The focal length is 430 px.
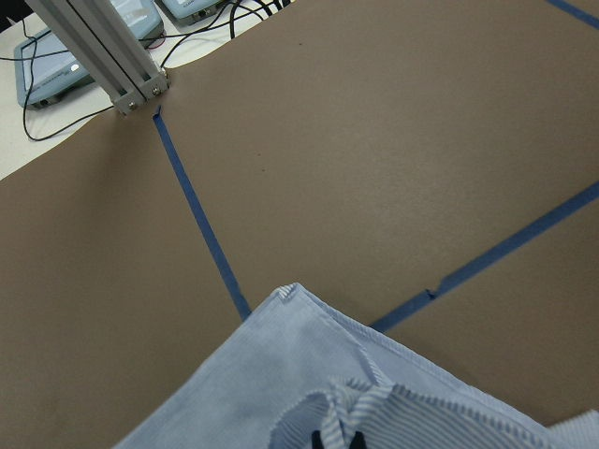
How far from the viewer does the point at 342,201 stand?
0.370 metres

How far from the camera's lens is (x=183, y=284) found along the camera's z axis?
0.374m

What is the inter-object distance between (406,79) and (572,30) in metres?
0.150

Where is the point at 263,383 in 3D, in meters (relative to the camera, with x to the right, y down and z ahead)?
(-0.026, 0.112, 0.303)

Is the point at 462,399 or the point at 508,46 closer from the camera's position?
the point at 462,399

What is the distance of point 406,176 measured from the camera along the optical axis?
1.193 ft

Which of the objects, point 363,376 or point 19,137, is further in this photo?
point 19,137

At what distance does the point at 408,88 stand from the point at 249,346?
0.908ft

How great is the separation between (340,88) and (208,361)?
0.288 metres

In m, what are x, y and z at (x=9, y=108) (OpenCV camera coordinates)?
(-0.556, -0.218, 0.823)

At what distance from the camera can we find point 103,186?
0.469 m

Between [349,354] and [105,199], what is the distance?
12.32 inches

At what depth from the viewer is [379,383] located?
0.278 metres

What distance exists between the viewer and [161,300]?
37.3cm

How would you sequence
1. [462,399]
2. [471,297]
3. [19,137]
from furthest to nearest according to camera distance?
[19,137] → [471,297] → [462,399]

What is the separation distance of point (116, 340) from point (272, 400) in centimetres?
15.5

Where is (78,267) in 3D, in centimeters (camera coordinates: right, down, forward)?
(-21.7, 4.3, 42.1)

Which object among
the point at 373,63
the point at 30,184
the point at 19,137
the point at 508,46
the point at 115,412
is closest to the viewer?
the point at 115,412

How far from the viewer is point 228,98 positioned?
1.580 feet

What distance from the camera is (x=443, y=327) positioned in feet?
0.963

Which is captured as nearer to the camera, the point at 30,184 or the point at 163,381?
the point at 163,381

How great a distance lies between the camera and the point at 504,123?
0.361 metres

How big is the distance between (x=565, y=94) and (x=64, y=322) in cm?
47.8
